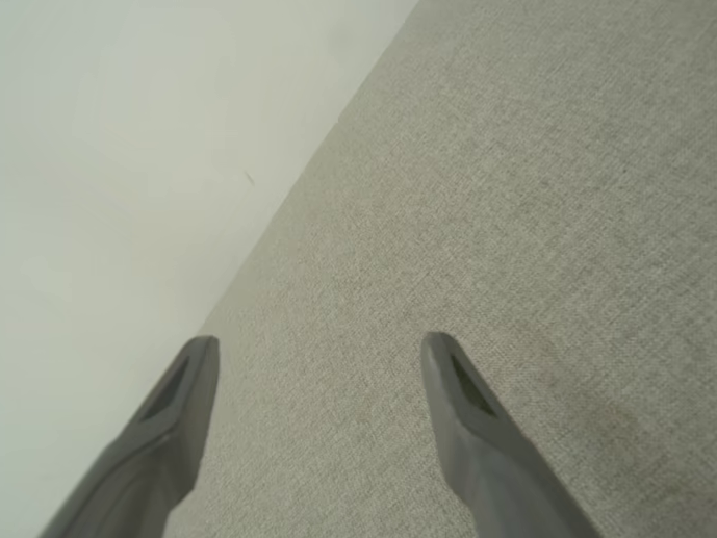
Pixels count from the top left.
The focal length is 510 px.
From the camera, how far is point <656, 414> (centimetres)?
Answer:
12.4cm from the camera.
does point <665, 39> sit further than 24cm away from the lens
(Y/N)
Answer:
N
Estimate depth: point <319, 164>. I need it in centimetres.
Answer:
Estimated at 36.7cm.
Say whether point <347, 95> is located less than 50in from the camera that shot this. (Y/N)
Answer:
Y
